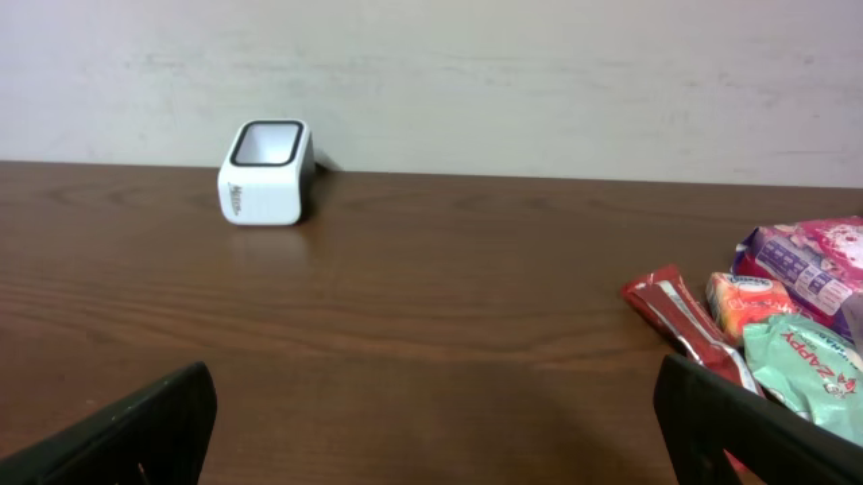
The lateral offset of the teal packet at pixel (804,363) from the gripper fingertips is 0.229 meters right.
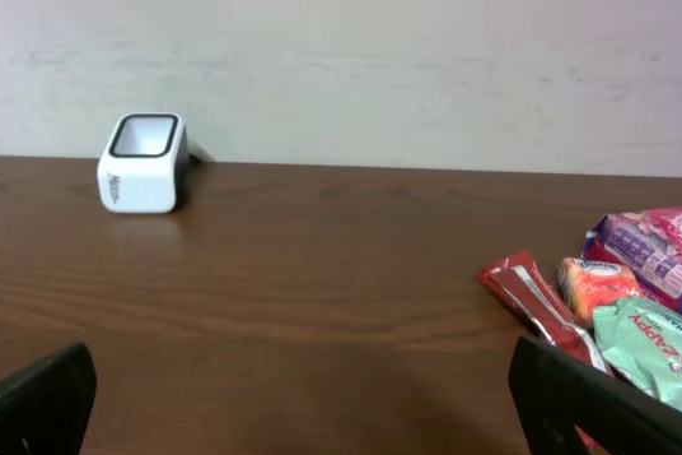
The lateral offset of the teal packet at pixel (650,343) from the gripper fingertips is 0.229 meters right.
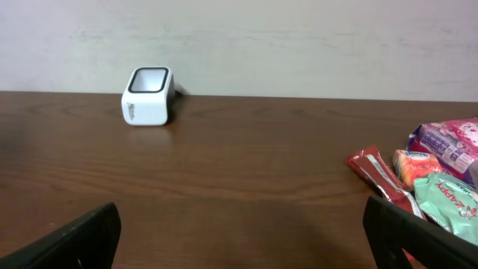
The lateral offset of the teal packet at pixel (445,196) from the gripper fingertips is 0.232 meters right.
